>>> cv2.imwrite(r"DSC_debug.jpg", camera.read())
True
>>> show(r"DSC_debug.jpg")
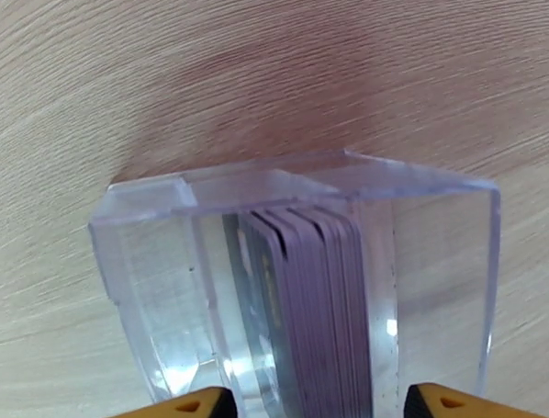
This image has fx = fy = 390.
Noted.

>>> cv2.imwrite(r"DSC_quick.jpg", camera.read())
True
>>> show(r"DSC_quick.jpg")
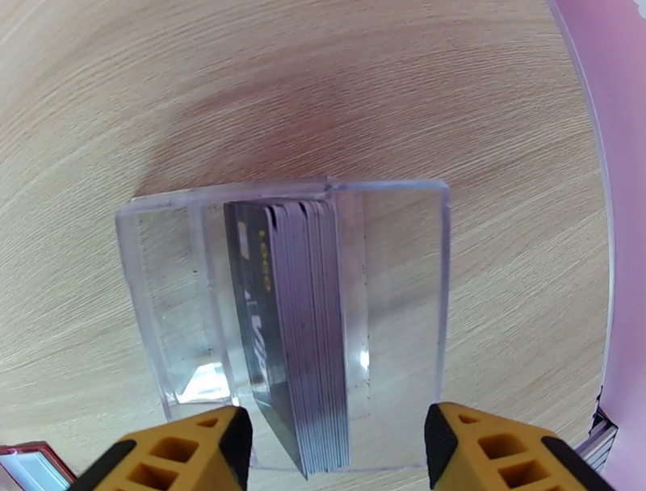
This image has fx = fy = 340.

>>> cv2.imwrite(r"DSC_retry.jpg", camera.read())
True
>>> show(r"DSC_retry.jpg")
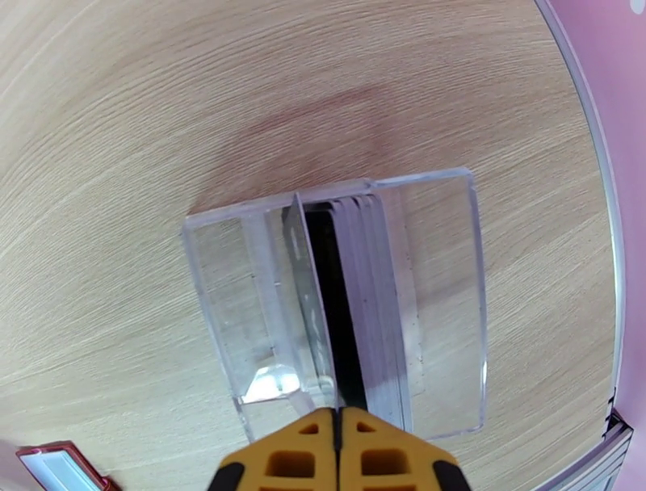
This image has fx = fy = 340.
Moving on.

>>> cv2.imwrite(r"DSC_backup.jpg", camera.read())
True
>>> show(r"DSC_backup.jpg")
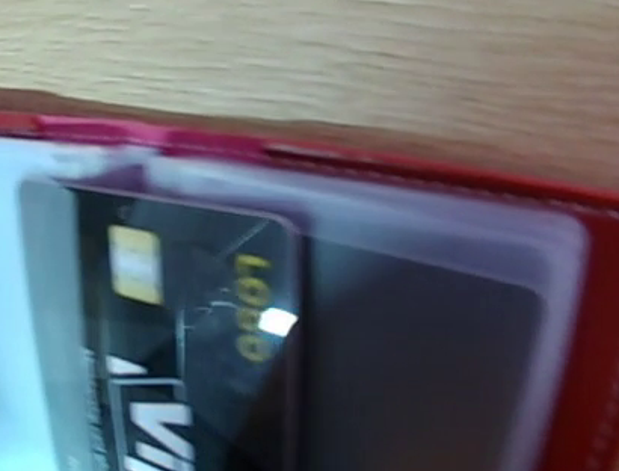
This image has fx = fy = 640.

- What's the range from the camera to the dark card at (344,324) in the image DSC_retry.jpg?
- 107 mm.
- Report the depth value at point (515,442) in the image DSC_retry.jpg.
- 197 mm.
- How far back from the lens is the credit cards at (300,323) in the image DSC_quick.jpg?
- 87 mm.
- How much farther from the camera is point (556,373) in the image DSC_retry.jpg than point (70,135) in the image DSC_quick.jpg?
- 70 mm.
